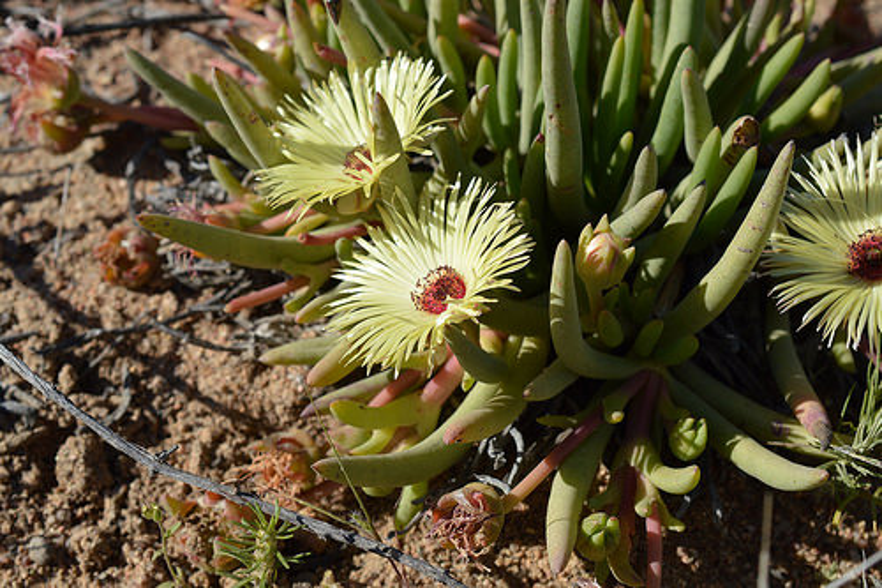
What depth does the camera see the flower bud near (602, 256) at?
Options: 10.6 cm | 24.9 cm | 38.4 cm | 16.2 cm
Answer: 24.9 cm
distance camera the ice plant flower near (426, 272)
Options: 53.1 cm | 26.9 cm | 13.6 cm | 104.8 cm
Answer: 26.9 cm
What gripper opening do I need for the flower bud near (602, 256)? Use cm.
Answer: 1.1 cm
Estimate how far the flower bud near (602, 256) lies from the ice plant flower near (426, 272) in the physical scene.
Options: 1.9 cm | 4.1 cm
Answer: 4.1 cm
